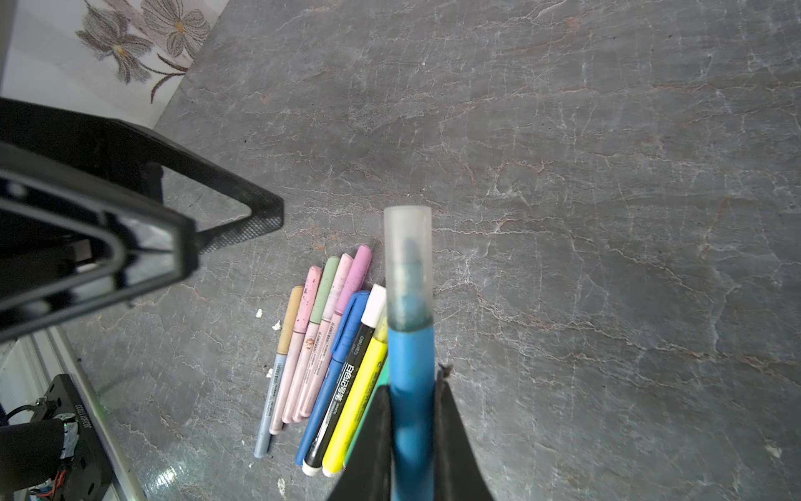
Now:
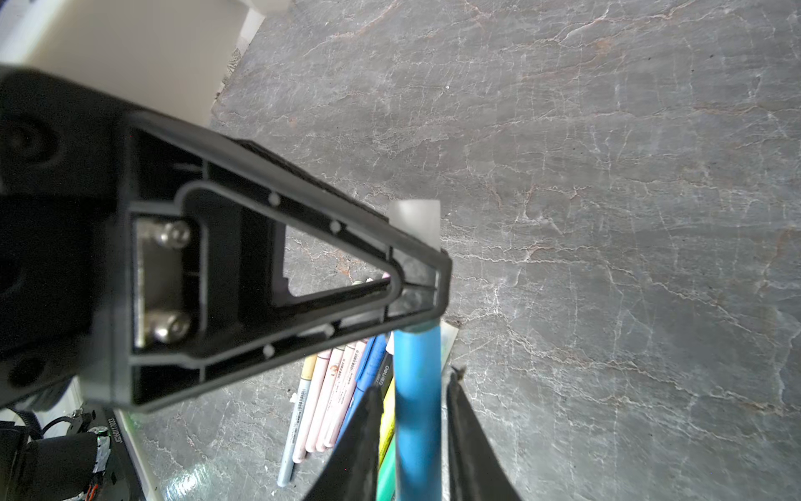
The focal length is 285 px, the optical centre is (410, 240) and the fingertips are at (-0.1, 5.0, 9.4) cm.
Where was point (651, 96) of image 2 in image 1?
[614, 74]
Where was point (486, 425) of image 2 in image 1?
[456, 388]
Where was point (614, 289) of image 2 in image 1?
[575, 256]
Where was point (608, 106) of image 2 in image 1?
[575, 83]
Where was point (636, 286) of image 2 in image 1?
[595, 252]
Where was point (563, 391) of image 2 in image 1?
[527, 352]
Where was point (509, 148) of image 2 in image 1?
[482, 124]
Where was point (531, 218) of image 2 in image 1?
[501, 192]
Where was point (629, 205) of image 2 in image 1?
[591, 178]
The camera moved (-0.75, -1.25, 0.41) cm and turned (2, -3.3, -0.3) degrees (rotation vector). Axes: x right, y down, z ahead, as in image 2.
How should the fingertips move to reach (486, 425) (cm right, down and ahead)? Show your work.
Match in image 1: (456, 388)
Lens distortion: small
Corrected for the turn = (456, 388) rotated by (-2, 3.3, 0.3) degrees = (473, 403)
Shift in y = 403 - 425 = -22 px
Pixels from centre = 403 - 240 = 163 px
Depth = (focal length * move down - pixels from centre * move ahead) / shift = (285 * (-1.25) - 163 * 0.41) / (-22) = (-356.25 - 66.83) / (-22) = -423.08 / (-22) = 19.2 cm
Right of the camera ≈ 5.1 cm
Down from the camera ≈ 11.7 cm
From the fingertips = (right, down, depth) - fingertips = (5.1, 11.7, 19.2) - (-0.1, 5.0, 9.4) = (5.2, 6.7, 9.8) cm
Would closing now pinch that exact spot? no
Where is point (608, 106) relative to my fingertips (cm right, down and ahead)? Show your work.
Match in image 1: (575, 83)
Lens distortion: small, but non-square pixels can throw off triangulation
Estimated depth ≈ 22.8 cm
Right of the camera ≈ 15.8 cm
Down from the camera ≈ -10.0 cm
From the fingertips = (right, down, depth) - fingertips = (15.8, -10.0, 22.8) - (-0.1, 5.0, 9.4) = (15.9, -15.0, 13.4) cm
Would closing now pinch that exact spot? no
